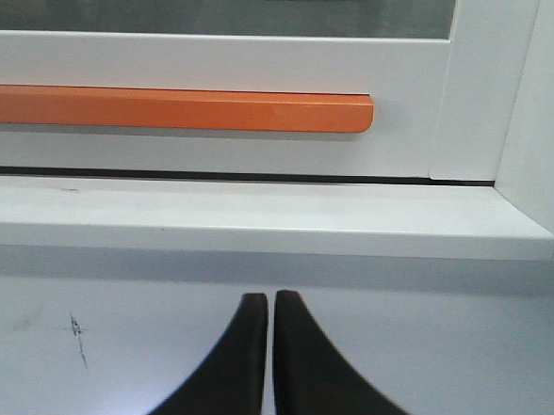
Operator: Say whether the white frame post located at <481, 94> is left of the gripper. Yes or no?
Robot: No
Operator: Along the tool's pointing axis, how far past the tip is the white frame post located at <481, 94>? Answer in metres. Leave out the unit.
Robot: 0.243
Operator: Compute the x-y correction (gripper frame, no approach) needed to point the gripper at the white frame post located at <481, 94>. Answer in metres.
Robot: right: 0.156, then up: 0.028
